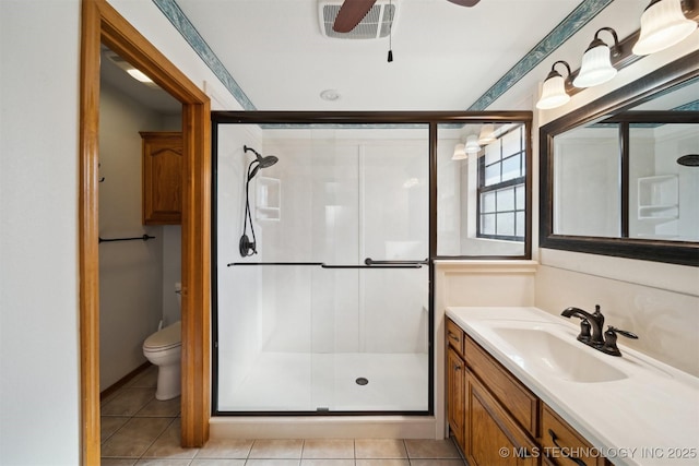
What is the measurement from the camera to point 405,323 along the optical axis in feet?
7.14

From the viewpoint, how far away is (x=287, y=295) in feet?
7.09

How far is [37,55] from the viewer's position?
2.58ft

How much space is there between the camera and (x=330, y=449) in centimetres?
166

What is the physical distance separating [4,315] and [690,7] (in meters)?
2.31

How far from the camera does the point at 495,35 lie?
1.56m

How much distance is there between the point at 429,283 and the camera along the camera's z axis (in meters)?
1.80

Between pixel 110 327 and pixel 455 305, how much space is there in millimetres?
2758

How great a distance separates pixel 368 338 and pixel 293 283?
800 millimetres

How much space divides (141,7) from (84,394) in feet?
5.11

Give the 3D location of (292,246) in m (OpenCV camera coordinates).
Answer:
(-0.44, 0.10, 2.07)

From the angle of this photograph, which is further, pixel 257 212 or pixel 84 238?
pixel 257 212

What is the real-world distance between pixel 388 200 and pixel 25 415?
6.46ft

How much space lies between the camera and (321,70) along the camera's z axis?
1.92 metres

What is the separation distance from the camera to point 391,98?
234 cm

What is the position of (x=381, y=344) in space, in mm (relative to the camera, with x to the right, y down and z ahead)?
(275, 951, 2293)

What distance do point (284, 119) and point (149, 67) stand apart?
0.73 m

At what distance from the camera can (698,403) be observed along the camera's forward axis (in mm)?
812

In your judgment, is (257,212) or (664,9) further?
(257,212)

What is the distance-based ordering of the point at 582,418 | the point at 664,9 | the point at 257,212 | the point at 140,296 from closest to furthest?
1. the point at 582,418
2. the point at 664,9
3. the point at 257,212
4. the point at 140,296

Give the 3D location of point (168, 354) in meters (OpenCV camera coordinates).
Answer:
(-1.39, 0.93, 2.07)

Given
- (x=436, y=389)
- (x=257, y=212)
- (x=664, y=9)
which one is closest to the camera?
(x=664, y=9)
